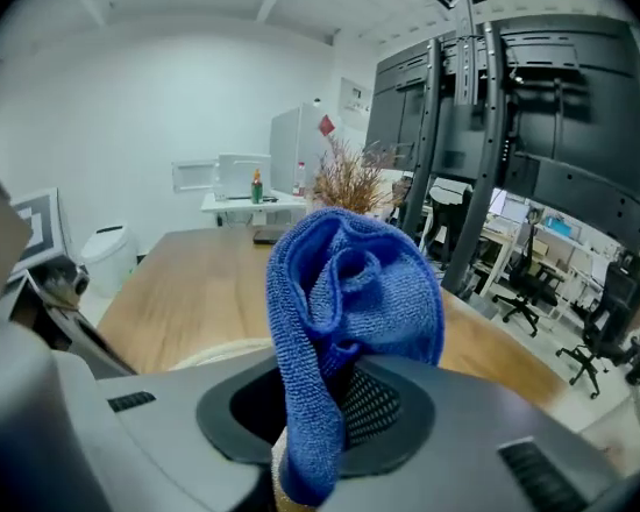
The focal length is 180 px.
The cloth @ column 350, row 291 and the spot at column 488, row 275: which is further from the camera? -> the spot at column 488, row 275
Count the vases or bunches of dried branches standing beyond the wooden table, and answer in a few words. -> One bunch
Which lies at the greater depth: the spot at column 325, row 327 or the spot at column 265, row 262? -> the spot at column 265, row 262
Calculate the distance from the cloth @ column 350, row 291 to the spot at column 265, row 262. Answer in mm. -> around 304 millimetres
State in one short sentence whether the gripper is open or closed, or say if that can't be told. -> It can't be told for sure, because the cloth hides the gripper's fingertips.
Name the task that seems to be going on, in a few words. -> Handling a blue cloth
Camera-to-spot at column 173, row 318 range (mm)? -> around 193 millimetres
